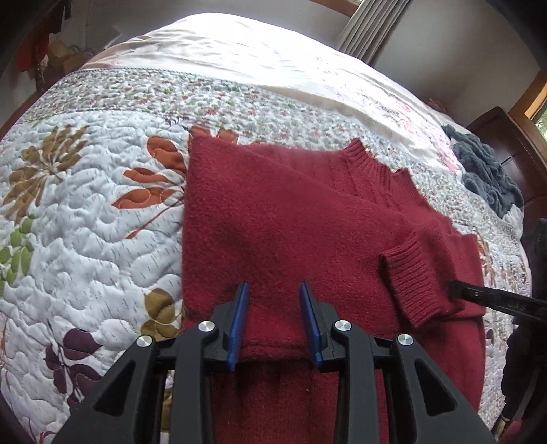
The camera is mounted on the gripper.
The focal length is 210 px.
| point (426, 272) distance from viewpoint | 16.1 cm |
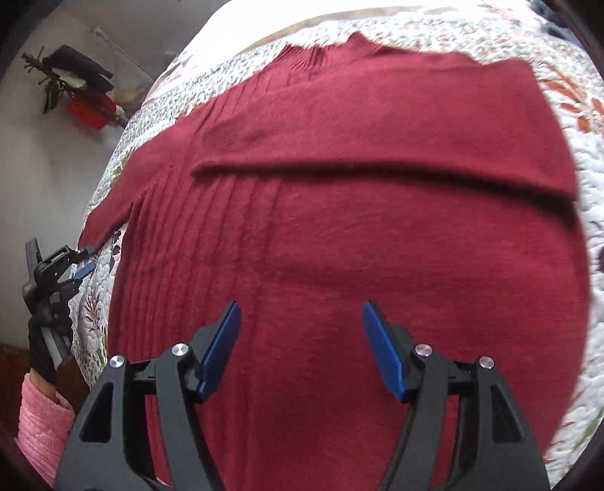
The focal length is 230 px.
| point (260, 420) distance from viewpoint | 13.3 cm |
